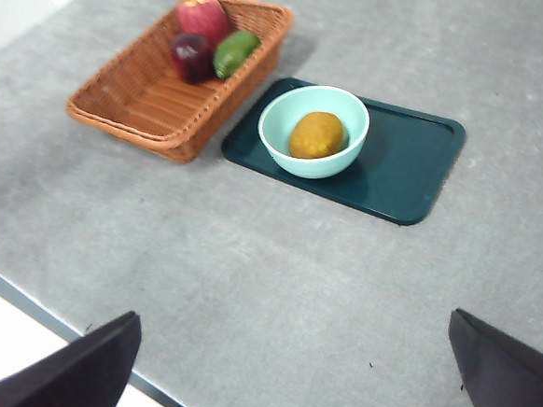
Homework: given the wrist camera view, must the robot's hand move up or down to point directly at the bowl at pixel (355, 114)?
up
How far apart sideways are the gripper tips and the bowl, and in what direction, in millimetres?
67 mm right
lateral delta fingertips to the plate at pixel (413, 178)
I need it in millimetres.
132 mm right
Teleop check — nudging the hand 170 mm forward, would it still be short of the plate? Reply YES or NO.
YES
